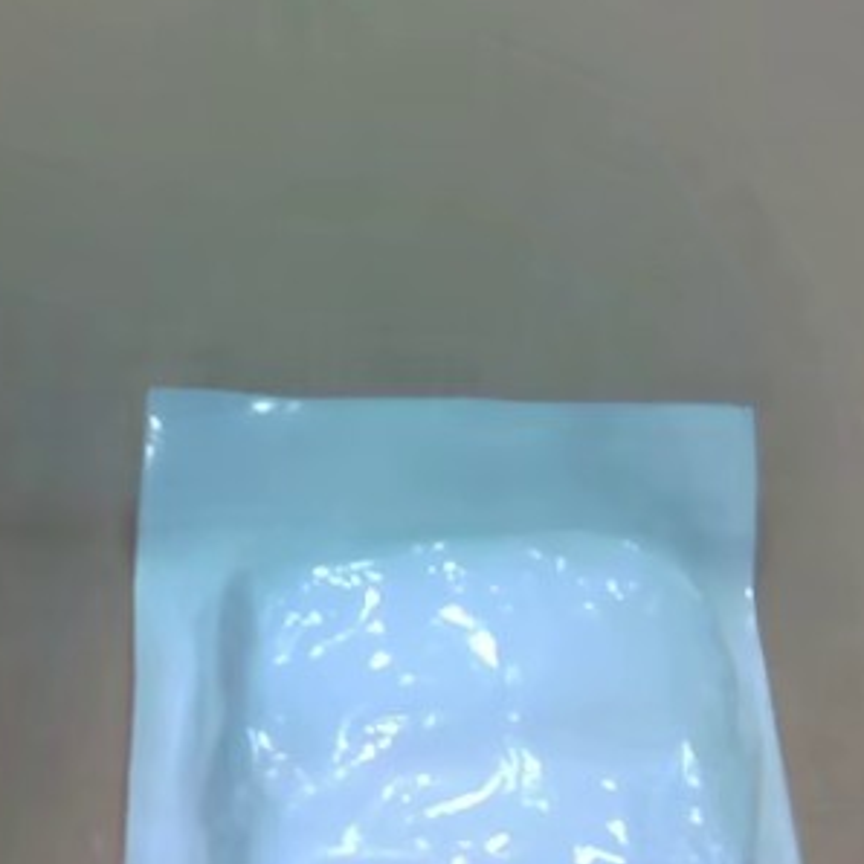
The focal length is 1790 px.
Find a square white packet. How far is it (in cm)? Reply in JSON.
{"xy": [450, 694], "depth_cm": 17.0}
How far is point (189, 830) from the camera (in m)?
0.190
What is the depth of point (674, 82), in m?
0.259
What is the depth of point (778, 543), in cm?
21.6
